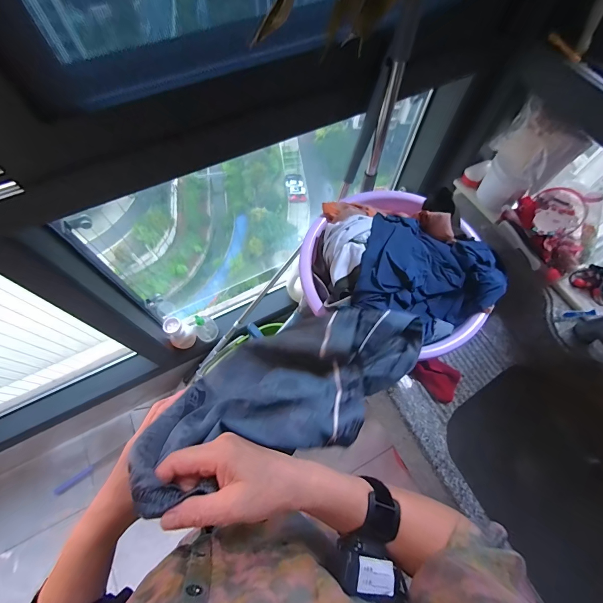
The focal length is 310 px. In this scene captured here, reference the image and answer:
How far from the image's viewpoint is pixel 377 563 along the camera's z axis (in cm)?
29.1

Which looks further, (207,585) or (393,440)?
(393,440)

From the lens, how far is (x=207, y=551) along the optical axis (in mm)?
342

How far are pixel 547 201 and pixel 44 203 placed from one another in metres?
1.111

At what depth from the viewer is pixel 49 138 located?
0.430 m

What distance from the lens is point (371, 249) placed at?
0.593 metres

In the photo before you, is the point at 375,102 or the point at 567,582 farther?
the point at 567,582

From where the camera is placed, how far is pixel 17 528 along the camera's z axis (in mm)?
1373

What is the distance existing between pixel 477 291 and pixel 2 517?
207.0 centimetres

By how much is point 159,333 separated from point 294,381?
3.036ft

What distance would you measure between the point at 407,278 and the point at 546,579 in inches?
33.54

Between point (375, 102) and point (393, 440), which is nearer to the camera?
point (375, 102)

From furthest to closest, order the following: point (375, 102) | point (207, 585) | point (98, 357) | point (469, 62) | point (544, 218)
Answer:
1. point (98, 357)
2. point (544, 218)
3. point (469, 62)
4. point (375, 102)
5. point (207, 585)

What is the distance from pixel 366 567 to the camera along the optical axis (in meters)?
0.282

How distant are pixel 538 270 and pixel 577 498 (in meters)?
0.576

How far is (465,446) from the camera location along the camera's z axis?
971mm

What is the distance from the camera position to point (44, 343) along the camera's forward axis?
3.901 ft

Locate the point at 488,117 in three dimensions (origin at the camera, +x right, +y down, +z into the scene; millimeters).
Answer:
(481, -472, 794)

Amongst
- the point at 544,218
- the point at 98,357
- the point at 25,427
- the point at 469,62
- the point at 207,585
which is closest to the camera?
the point at 207,585

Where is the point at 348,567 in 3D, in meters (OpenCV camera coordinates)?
(0.042, 0.237, 0.275)

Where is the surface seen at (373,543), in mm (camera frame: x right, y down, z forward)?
(70, 237, 302)

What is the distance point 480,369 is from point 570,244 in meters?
0.385

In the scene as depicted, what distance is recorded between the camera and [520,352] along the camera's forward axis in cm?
82.8
